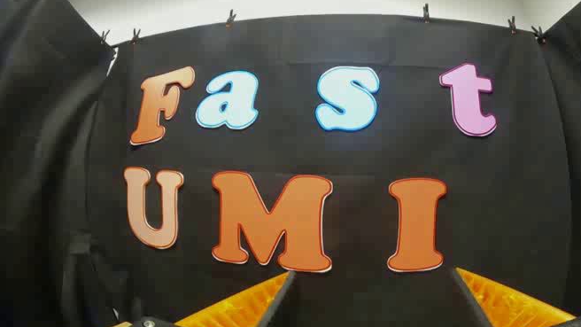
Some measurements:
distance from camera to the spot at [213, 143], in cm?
In camera coordinates, the spot at [213, 143] has a depth of 97.2 centimetres.
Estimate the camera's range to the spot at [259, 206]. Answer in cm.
The camera is separated from the spot at [259, 206] by 86.5 centimetres.
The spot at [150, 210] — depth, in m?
The z-distance from the camera to the spot at [150, 210] is 0.985 metres.
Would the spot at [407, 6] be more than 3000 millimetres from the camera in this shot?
no
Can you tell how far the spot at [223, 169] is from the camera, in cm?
The z-distance from the camera to the spot at [223, 169] is 93.3 centimetres.
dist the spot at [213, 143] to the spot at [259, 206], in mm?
The spot at [213, 143] and the spot at [259, 206] sit about 298 millimetres from each other.
